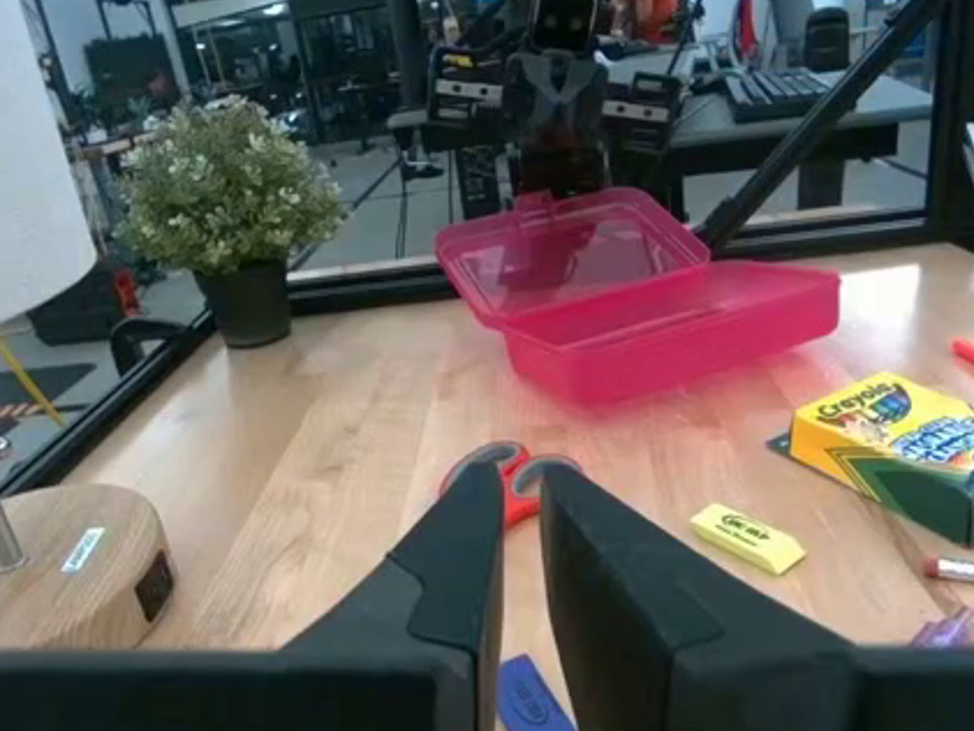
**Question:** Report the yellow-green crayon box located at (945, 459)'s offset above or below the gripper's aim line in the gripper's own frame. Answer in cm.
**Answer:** Down by 10.0 cm

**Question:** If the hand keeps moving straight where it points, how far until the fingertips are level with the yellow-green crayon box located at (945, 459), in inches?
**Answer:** 8.4 in

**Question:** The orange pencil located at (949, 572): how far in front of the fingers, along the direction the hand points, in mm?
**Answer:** 164 mm

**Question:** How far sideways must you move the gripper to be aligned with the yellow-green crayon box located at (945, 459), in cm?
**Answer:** Right by 21.6 cm

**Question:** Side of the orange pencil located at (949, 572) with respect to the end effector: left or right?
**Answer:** Right

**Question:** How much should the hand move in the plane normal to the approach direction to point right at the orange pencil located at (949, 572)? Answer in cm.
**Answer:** Right by 19.4 cm and down by 12.8 cm

